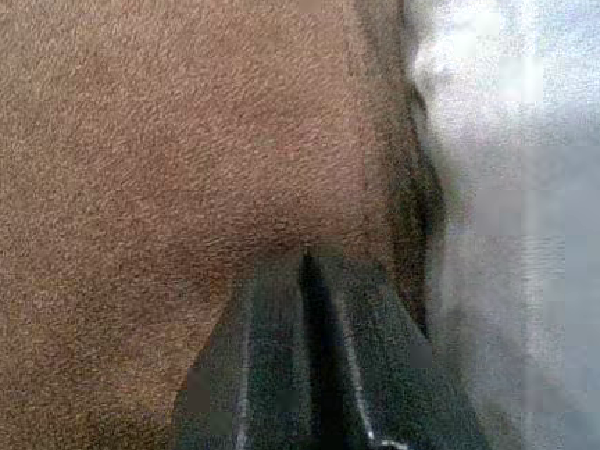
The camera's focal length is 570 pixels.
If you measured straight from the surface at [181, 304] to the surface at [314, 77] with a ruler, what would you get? About 5.2 cm
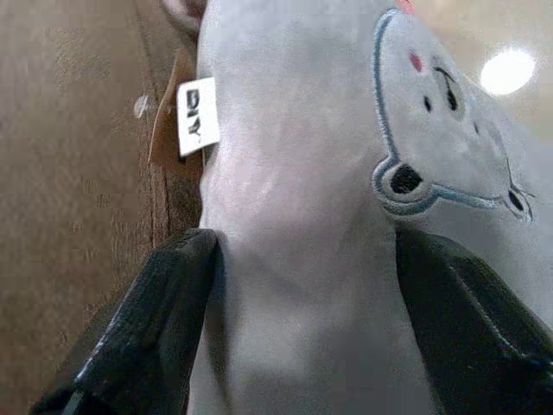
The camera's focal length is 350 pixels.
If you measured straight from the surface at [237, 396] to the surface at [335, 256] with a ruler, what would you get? About 4.5 cm
